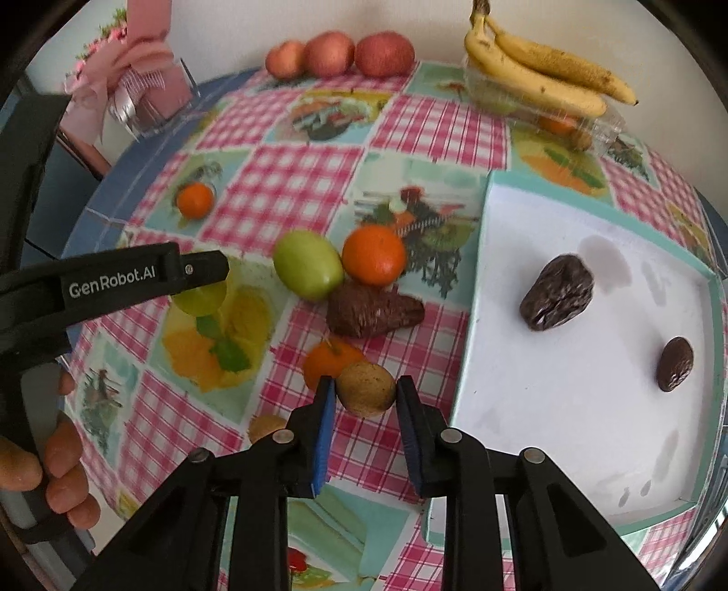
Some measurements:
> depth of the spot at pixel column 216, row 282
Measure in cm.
15.1
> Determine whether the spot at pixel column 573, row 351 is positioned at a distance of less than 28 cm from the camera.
Yes
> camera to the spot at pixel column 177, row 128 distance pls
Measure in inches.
12.3
